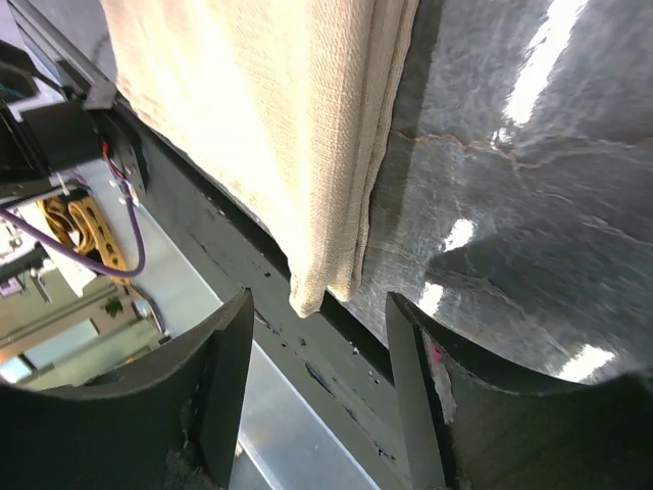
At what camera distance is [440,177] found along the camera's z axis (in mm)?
124

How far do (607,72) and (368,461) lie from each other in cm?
26.0

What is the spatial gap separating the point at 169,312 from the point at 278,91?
56.3cm

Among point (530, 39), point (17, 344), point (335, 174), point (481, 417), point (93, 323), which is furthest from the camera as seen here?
point (93, 323)

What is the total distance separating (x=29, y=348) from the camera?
425.4 cm

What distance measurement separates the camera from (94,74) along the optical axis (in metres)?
0.386

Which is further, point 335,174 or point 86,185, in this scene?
point 86,185

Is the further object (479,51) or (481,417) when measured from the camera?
(479,51)

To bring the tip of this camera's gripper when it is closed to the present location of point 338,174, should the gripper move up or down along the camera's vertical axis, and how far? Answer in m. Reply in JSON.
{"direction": "up", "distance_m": 0.044}

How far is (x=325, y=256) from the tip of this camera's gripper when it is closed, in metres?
0.017

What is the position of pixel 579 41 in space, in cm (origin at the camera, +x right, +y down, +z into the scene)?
(5.2, -4.2, 8.0)

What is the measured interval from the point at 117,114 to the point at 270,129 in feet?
0.894

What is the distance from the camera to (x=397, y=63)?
0.375 feet

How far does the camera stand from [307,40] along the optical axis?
0.348 ft

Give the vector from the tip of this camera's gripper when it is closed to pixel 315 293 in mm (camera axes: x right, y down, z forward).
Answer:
(-2, -1, 18)

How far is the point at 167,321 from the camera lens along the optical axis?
68.9cm

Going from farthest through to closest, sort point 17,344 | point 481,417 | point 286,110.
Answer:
point 17,344 → point 286,110 → point 481,417

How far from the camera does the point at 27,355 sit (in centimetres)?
424.1

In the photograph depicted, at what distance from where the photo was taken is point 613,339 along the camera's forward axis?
0.104 meters

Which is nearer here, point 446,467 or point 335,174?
point 446,467

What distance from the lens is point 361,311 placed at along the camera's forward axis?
0.195 m

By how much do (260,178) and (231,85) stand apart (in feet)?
0.147

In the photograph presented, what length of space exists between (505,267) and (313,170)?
67 mm

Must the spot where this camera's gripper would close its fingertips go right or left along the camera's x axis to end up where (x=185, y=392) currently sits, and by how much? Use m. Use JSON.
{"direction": "left", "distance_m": 0.025}

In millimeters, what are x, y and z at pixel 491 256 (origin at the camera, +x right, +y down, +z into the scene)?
(51, 3, 123)

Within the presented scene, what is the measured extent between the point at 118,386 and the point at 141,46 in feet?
0.822

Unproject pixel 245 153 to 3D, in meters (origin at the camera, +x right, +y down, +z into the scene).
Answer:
(-0.040, -0.047, 0.203)
